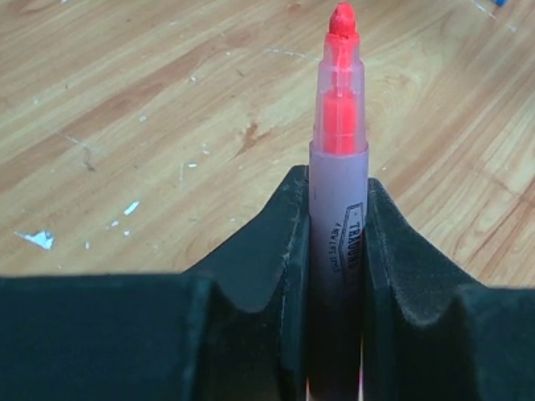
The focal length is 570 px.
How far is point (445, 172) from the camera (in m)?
0.338
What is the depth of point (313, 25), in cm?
38.4
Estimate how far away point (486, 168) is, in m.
0.347
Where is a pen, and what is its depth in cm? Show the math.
Position in the image: (337, 150)
Edge pixels: (309, 214), (364, 215)
Apparent span = √((364 − 309)² + (215 − 214)²) = 55 px
Actual span ≈ 1.0 cm
Depth = focal length × actual span ÷ apparent span = 570 × 1.0 ÷ 55 = 10.4 cm
